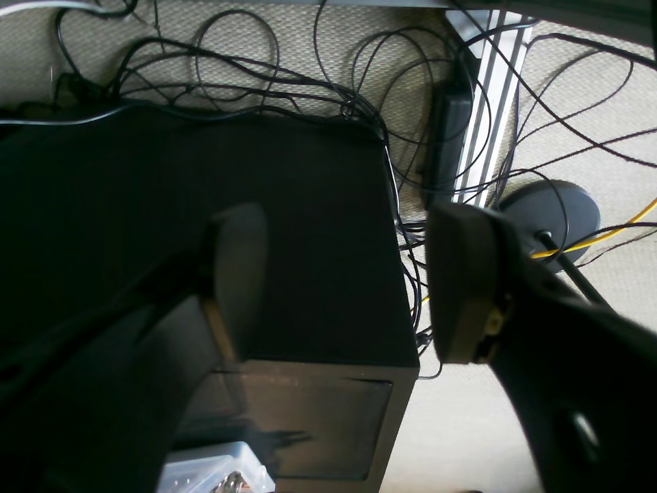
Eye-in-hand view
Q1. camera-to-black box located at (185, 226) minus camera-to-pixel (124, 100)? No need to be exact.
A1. -27cm

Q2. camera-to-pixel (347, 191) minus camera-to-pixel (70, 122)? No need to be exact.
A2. -10cm

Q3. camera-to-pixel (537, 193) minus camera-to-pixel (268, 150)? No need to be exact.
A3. 17cm

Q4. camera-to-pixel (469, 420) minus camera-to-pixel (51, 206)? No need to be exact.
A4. 72cm

